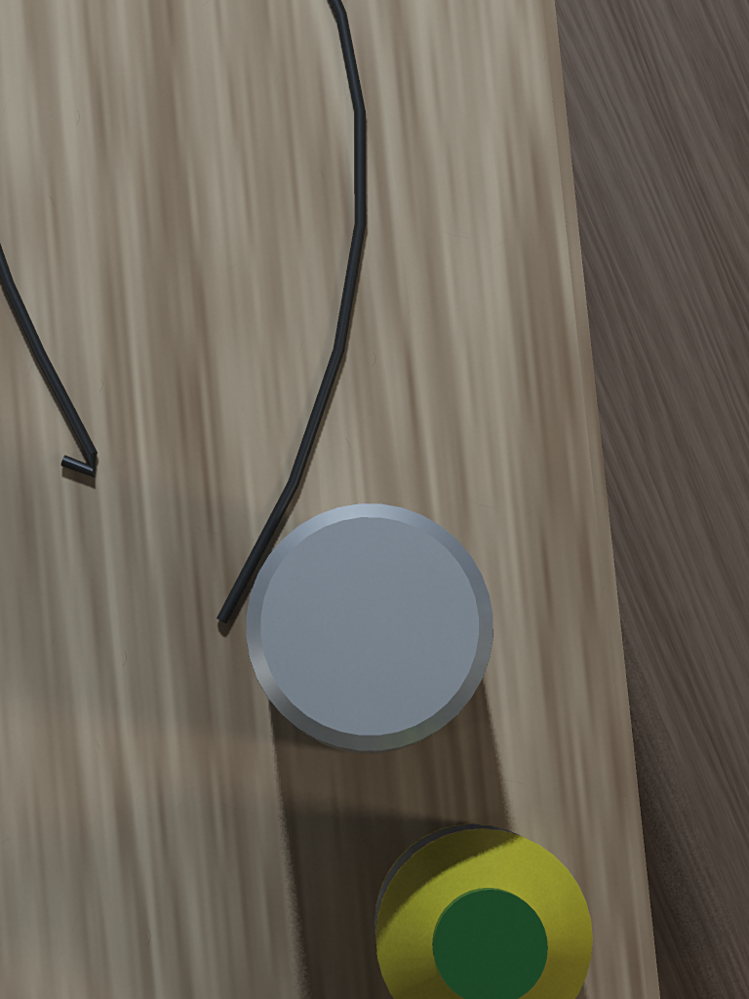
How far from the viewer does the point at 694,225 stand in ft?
4.802

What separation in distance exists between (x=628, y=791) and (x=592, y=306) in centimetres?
67.4

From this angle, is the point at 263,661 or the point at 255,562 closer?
the point at 263,661

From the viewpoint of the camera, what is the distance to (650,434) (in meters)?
1.451

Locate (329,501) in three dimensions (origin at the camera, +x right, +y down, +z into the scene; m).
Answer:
(-0.014, 0.001, 0.825)

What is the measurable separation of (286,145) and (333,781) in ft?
0.660

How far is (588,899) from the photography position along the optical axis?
81.2cm

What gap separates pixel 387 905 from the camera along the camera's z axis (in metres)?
0.725

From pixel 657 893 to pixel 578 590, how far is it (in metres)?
0.638

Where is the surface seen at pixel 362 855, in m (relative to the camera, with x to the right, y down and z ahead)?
(-0.004, 0.110, 0.813)

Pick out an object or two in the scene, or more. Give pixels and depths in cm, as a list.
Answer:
- bottle (481, 919): 69.1 cm

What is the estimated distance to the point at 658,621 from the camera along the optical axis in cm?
144.1

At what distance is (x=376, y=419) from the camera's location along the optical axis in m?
0.827

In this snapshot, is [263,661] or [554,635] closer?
[263,661]

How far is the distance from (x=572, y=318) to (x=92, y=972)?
0.252m

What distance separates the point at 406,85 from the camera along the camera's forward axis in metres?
0.838

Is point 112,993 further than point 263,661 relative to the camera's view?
Yes

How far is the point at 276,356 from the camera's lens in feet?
2.721
